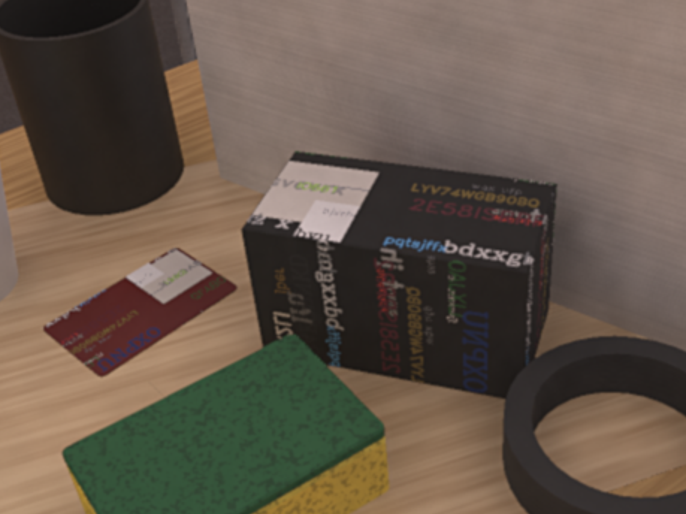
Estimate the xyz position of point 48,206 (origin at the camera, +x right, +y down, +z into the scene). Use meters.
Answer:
(-0.173, -0.029, 0.590)

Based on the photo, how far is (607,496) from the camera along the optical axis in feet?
1.20

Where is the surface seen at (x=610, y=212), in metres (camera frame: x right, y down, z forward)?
(0.117, -0.019, 0.437)

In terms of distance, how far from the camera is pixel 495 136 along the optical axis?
1.486 feet

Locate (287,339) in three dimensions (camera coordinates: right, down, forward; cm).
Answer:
(-2.4, 3.5, 42.5)

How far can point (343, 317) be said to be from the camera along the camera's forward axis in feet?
1.45

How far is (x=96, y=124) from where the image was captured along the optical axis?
542mm

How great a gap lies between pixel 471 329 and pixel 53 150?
269 millimetres

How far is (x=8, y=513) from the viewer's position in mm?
414

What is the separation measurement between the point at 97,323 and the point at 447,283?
0.19 metres

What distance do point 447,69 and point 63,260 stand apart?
23.9cm

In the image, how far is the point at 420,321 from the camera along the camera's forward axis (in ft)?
1.40

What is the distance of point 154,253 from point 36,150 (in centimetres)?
9.3

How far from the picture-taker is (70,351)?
0.49 m

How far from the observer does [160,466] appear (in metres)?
0.38

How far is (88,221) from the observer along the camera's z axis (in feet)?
1.89
